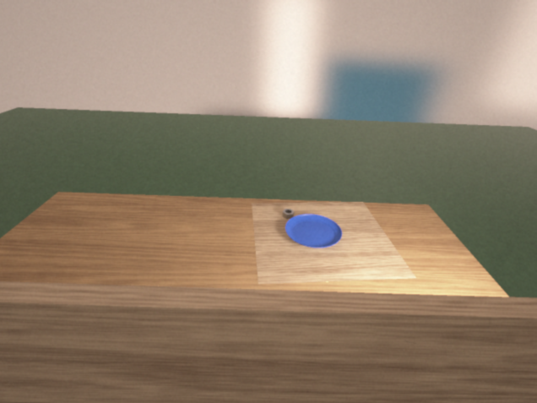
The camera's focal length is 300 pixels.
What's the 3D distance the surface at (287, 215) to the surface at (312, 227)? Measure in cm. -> Around 10.4 centimetres.
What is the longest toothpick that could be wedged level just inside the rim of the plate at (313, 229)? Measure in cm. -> Around 18.8 centimetres.
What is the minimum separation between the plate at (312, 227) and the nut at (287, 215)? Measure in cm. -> Around 1.4 centimetres.
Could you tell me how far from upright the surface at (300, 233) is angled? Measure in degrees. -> Around 90 deg.
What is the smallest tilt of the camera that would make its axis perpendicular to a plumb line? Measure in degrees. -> Around 31 deg.
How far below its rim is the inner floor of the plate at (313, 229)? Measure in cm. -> Around 1.4 centimetres.
